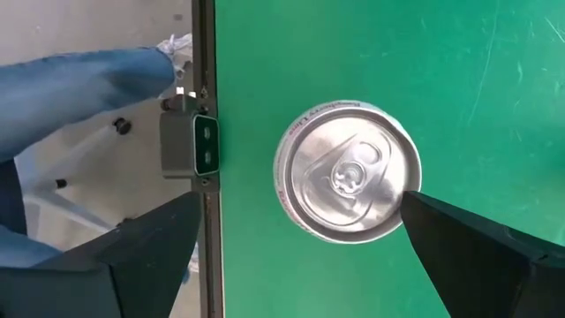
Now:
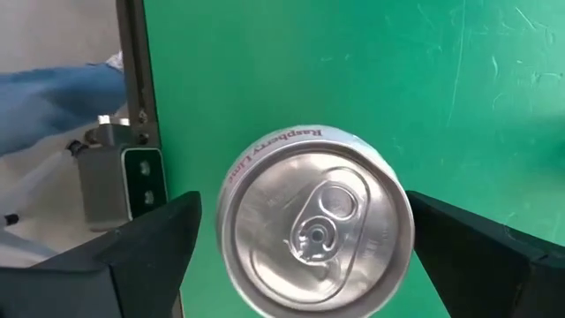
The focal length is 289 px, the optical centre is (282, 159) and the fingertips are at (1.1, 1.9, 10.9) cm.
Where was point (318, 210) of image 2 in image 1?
[352, 157]
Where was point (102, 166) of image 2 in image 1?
[177, 127]
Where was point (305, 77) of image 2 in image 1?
[343, 69]
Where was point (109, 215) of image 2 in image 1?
[180, 166]
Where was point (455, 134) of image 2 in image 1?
[474, 130]
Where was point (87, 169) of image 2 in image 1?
[165, 128]
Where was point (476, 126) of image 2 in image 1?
[495, 125]
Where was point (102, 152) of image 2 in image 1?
[177, 116]
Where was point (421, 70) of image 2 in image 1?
[449, 70]
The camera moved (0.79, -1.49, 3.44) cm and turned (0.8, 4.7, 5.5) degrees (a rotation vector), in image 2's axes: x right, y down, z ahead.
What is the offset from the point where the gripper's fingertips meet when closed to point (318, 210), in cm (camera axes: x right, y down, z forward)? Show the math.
Match in image 1: (352, 157)
Lens distortion: small
Corrected for the turn = (352, 157) rotated by (-0.8, -4.7, -5.5) degrees = (327, 156)
Shift in y = 156 - 210 = -54 px
Pixels from centre = 156 - 159 = -3 px
Depth = (focal length * move down - pixels from centre * move ahead) / shift = (289 * (-1.49) - (-3) * 3.44) / (-54) = (-430.61 - (-10.32)) / (-54) = -420.29 / (-54) = 7.8 cm
Right of the camera = (x - centre x) * depth / focal length = (318 - 282) * 7.8 / 289 = 1.0 cm
Down from the camera = (y - centre y) * depth / focal length = (210 - 159) * 7.8 / 289 = 1.4 cm
From the fingertips = (right, down, depth) - fingertips = (1.0, 1.4, 7.8) - (1.1, 1.9, 10.9) = (-0.1, -0.5, -3.1) cm
Is that point where the fingertips would close? maybe
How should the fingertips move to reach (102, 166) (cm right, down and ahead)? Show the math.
Match in image 1: (177, 127)
Lens distortion: small
Corrected for the turn = (177, 127) rotated by (-0.8, -4.7, -5.5) degrees = (147, 142)
Shift in x = 147 - 102 = 45 px
Pixels from centre = 147 - 282 = -135 px
Depth = (focal length * move right - pixels from centre * move ahead) / shift = (289 * 0.79 - (-135) * 3.44) / 45 = (228.31 - (-464.4)) / 45 = 692.71 / 45 = 15.4 cm
Right of the camera = (x - centre x) * depth / focal length = (102 - 282) * 15.4 / 289 = -9.6 cm
Down from the camera = (y - centre y) * depth / focal length = (166 - 159) * 15.4 / 289 = 0.4 cm
From the fingertips = (right, down, depth) - fingertips = (-9.6, 0.4, 15.4) - (1.1, 1.9, 10.9) = (-10.7, -1.5, 4.5) cm
Is that point where the fingertips would close? no
